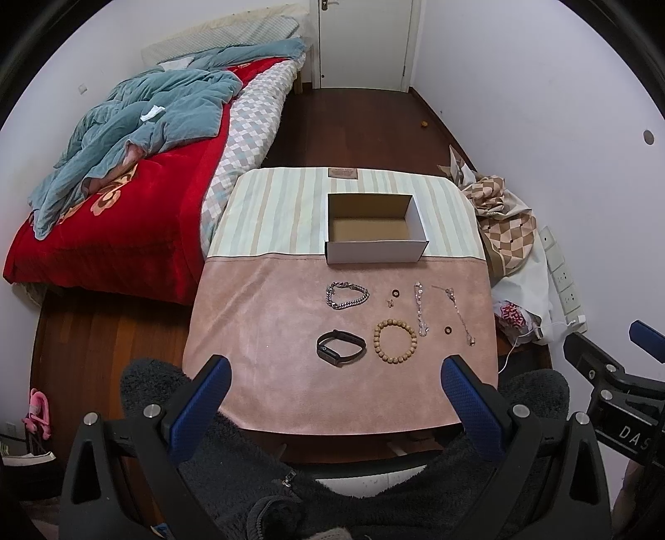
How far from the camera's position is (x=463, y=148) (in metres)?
1.332

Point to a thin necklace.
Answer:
[459,313]

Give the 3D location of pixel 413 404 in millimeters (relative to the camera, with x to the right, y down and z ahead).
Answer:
(127, 199, 365)

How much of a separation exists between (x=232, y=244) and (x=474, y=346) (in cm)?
52.0

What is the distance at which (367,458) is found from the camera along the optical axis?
68.7cm

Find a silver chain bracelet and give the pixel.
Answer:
(347, 295)

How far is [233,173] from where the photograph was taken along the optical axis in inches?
23.44

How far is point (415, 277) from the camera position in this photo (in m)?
0.473

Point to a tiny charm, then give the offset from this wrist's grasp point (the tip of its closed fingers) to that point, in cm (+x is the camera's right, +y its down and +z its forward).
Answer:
(390,303), offset (9.9, 0.2, 31.1)

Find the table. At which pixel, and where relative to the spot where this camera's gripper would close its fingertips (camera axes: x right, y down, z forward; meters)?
[291,374], offset (-0.070, 0.113, 0.257)

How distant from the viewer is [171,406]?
68 millimetres

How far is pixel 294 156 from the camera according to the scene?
1357 mm

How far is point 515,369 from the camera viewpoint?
2.509 ft

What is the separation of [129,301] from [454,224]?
130.6cm

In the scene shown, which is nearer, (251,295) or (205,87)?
(251,295)

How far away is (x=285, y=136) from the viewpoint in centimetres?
147.3

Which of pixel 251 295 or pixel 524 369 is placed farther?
pixel 524 369

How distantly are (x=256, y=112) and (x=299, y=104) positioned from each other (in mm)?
1305

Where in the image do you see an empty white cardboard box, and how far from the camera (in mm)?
[376,251], 452 mm

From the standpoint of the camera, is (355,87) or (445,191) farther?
(355,87)

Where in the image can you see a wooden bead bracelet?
[395,341]

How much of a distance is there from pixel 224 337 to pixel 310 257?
0.724 ft

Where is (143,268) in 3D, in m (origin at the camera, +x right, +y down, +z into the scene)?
(-0.542, -0.037, 0.573)
